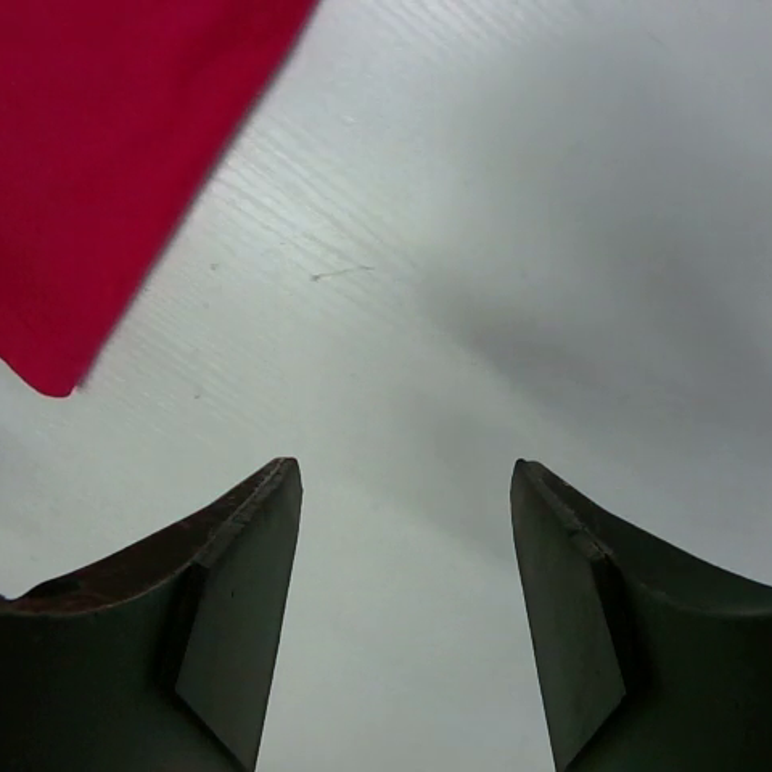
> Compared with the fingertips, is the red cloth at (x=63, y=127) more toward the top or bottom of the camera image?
top
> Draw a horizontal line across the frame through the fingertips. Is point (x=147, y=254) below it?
no
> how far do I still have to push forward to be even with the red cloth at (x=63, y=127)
10.9 cm
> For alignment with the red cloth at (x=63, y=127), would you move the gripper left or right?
left
